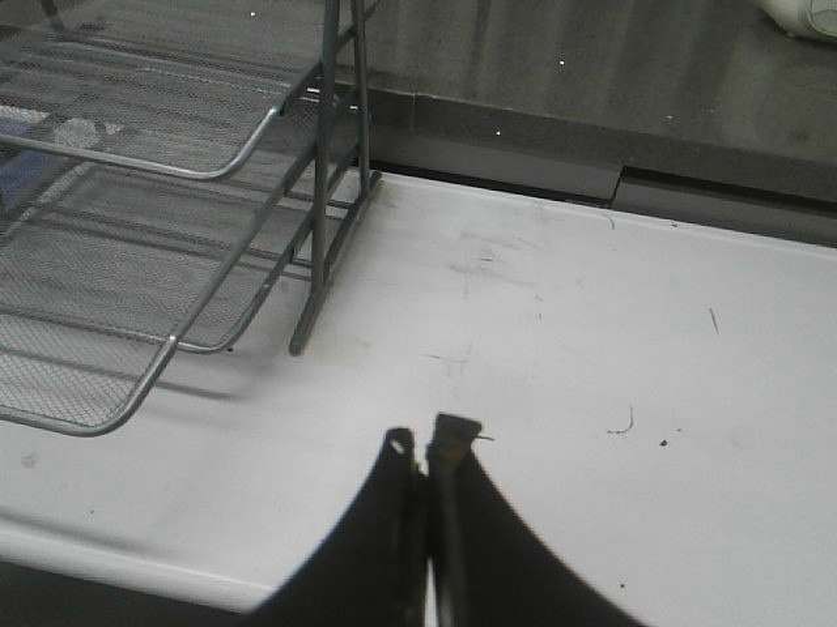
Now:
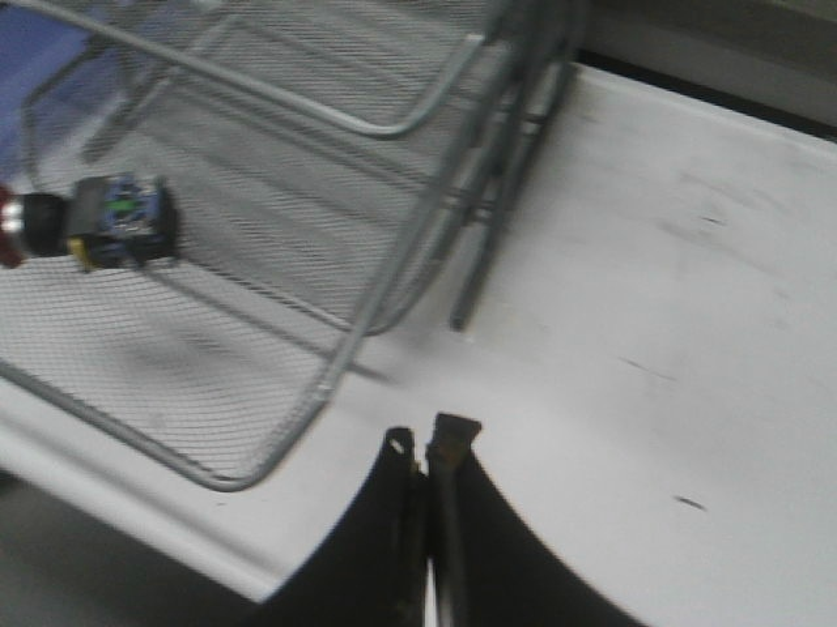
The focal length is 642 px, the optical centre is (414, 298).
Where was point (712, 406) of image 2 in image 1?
[498, 378]
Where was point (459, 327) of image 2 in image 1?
[297, 352]
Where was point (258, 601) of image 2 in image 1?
[132, 576]
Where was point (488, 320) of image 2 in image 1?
[320, 345]
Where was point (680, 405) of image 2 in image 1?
[475, 381]
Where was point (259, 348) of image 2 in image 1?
[123, 390]
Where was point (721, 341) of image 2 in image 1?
[501, 336]
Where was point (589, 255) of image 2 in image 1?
[397, 292]
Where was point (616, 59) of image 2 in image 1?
[405, 164]
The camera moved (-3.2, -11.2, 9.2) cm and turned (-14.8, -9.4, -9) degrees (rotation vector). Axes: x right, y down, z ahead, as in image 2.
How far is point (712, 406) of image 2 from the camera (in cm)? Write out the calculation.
Match in image 1: (498, 378)
Lens distortion: small
Corrected for the turn = (498, 378) rotated by (14.8, 9.4, 9) degrees = (607, 233)
Shift in y = 233 - 406 = -173 px
Pixels from centre = 233 - 298 = -65 px
Depth = (focal length × move down - pixels from centre × move ahead) / shift = (642 × (-11.2) - (-65) × 9.2) / (-173) = (-7190.4 - (-598)) / (-173) = -6592.4 / (-173) = 38.1 cm
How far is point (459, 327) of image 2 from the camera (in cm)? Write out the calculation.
Match in image 1: (297, 352)
Lens distortion: small
Corrected for the turn = (297, 352) rotated by (14.8, 9.4, 9) degrees = (409, 175)
Shift in y = 175 - 327 = -152 px
Pixels from centre = 175 - 298 = -123 px
Depth = (focal length × move down - pixels from centre × move ahead) / shift = (642 × (-11.2) - (-123) × 9.2) / (-152) = (-7190.4 - (-1131.6)) / (-152) = -6058.8 / (-152) = 39.9 cm
